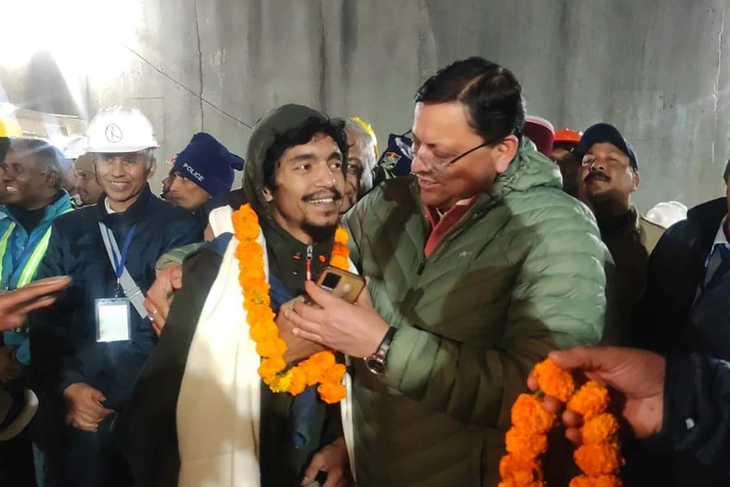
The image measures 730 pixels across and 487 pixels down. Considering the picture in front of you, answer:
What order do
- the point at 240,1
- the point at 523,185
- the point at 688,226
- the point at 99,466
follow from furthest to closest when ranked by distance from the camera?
the point at 240,1 > the point at 99,466 > the point at 688,226 > the point at 523,185

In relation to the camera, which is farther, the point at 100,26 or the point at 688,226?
the point at 100,26

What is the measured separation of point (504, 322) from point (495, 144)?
475 millimetres

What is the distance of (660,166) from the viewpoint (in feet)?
18.3

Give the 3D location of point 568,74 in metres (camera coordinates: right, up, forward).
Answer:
(2.05, 1.70, 5.76)

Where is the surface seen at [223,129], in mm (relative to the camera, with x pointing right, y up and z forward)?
(-1759, 1409, 7126)

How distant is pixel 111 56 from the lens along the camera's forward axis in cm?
761

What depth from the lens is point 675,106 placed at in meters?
5.46

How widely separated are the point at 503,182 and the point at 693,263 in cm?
83

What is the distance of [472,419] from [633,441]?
72 cm

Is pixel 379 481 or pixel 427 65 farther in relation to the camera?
pixel 427 65

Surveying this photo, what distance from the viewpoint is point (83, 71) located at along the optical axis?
777 cm

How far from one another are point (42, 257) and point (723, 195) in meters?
5.80

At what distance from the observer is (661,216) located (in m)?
4.55

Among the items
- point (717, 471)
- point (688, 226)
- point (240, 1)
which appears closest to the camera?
point (717, 471)

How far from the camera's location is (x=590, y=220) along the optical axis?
1.43 meters

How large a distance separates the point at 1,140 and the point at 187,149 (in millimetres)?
1135

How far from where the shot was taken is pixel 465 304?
1443 mm

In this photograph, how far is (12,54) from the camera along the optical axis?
8.18m

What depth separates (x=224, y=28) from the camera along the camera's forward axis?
22.9 feet

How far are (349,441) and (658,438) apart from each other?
94 centimetres

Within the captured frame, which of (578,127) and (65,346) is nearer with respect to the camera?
(65,346)

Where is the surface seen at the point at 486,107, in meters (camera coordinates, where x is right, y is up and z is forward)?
(0.32, 0.35, 1.49)
